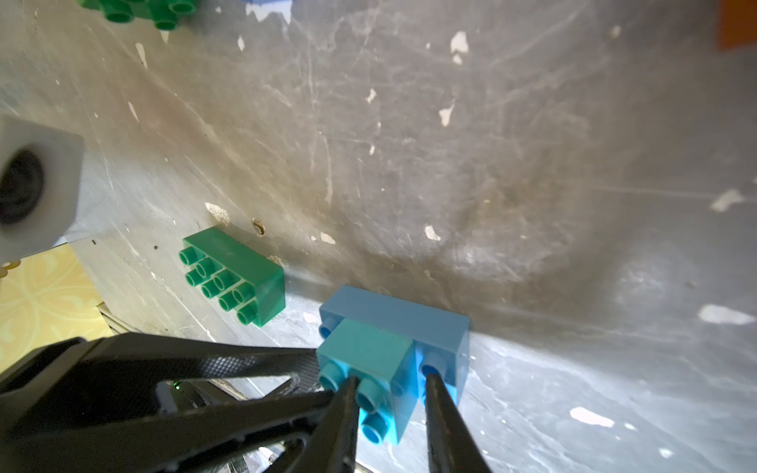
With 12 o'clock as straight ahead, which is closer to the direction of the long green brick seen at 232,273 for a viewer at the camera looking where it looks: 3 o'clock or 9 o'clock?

9 o'clock

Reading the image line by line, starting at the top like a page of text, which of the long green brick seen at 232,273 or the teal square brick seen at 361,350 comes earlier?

the long green brick

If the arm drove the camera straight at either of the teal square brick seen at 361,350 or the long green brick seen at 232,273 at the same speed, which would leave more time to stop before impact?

the long green brick

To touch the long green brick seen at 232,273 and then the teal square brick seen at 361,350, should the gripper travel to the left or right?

right

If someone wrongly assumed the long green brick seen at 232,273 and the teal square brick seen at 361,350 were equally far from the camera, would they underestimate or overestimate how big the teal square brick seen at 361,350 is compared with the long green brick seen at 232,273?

overestimate

